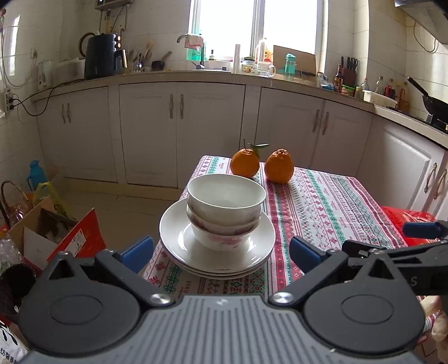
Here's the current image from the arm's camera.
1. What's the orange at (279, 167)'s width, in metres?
0.079 m.
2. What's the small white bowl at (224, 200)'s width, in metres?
0.103 m.
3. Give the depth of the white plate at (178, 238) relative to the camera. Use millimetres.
318 mm.
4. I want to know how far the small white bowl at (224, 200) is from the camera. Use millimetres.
327 mm.
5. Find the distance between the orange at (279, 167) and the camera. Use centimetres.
53.1 cm.
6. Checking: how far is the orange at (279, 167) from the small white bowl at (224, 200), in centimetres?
26.1 cm.
